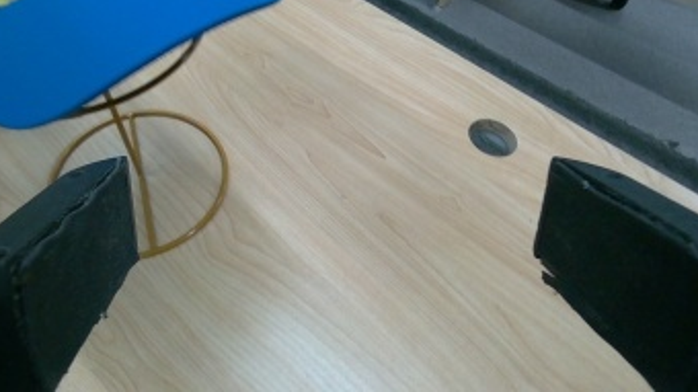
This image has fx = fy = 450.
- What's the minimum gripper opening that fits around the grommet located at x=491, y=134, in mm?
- 47 millimetres
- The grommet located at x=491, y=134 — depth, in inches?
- 18.1 inches
